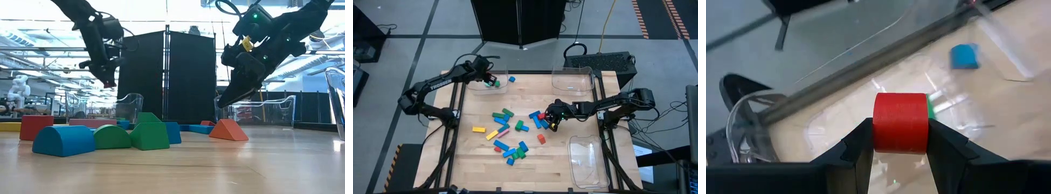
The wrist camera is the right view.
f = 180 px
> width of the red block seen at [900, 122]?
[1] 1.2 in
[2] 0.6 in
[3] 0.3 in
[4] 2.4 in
[1] 1.2 in
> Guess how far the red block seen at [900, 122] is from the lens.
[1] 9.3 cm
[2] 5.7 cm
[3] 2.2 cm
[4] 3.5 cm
[1] 9.3 cm
